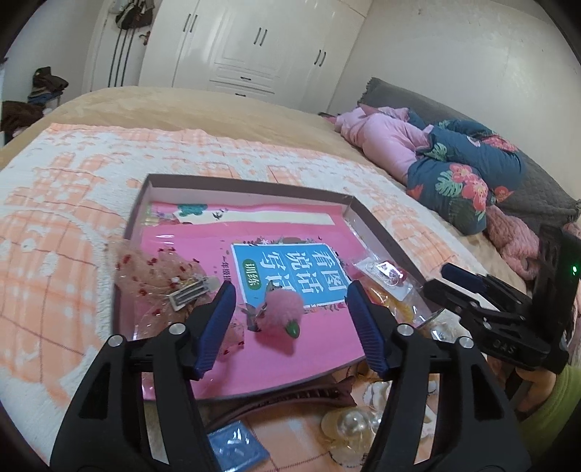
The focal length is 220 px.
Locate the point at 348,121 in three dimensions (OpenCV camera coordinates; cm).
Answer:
(32.7, -61.3, 111.7)

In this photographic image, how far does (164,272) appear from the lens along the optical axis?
120 millimetres

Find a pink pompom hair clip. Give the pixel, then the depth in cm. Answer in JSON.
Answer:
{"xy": [281, 312], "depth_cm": 14.8}

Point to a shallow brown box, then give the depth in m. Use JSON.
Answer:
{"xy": [378, 232], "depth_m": 0.305}

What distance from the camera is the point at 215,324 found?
0.083 meters

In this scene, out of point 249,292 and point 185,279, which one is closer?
point 185,279

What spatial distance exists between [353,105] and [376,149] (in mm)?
1867

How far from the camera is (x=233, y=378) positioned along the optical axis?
0.409 ft

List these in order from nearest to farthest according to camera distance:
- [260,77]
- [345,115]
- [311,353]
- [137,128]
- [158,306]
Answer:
1. [158,306]
2. [311,353]
3. [137,128]
4. [345,115]
5. [260,77]

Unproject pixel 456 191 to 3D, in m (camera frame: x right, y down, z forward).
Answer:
(0.529, -0.128, 0.561)

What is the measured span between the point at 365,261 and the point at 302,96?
108.48 inches

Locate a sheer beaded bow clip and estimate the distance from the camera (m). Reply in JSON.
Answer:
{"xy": [160, 276], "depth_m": 0.116}

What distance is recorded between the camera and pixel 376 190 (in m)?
0.548

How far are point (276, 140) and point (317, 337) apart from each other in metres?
0.557

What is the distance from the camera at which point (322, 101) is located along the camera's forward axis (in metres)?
2.555

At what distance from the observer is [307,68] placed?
216.8 cm

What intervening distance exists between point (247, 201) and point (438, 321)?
0.982ft

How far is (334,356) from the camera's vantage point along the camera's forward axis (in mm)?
164

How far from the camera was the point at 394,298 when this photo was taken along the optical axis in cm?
21.0

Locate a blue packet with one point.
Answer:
(238,450)

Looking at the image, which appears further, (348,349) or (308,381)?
(348,349)
